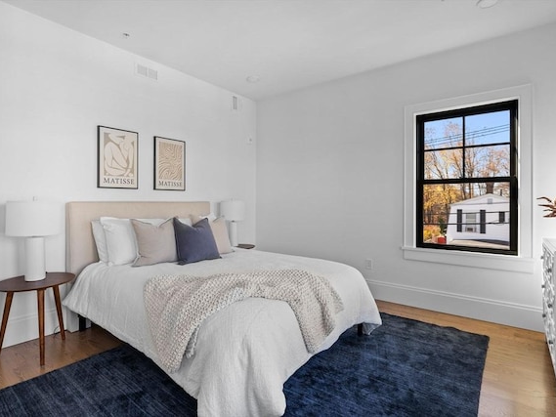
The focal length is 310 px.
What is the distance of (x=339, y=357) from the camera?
91.5 inches

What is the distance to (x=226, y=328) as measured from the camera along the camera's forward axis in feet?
5.00

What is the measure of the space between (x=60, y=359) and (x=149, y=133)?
229cm

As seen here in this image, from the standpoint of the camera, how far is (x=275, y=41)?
3.06m

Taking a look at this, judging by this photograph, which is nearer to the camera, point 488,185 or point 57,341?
point 57,341

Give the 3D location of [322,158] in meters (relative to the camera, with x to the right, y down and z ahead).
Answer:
(0.59, -0.66, 4.19)

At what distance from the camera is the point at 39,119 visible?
261cm

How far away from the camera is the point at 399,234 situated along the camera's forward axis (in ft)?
11.9

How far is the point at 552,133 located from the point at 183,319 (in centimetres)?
340

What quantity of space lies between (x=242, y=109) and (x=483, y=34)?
2937mm

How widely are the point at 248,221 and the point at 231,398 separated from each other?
3.44m

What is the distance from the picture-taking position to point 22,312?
2537 millimetres

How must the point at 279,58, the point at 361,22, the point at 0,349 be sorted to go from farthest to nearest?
1. the point at 279,58
2. the point at 361,22
3. the point at 0,349

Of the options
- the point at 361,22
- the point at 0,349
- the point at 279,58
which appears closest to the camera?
the point at 0,349

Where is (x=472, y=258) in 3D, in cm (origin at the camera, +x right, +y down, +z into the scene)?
(196, 50, 323)

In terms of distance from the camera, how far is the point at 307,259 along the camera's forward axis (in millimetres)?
2846

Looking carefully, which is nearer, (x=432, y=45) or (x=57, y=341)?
(x=57, y=341)

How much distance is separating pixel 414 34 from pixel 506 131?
131cm

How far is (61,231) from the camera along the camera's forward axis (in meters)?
2.74

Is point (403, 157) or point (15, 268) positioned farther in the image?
point (403, 157)

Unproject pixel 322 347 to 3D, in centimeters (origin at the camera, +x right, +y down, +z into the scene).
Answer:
(29, 90, 205)

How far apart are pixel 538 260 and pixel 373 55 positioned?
8.30 feet

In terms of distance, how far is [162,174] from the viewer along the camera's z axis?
3.55m
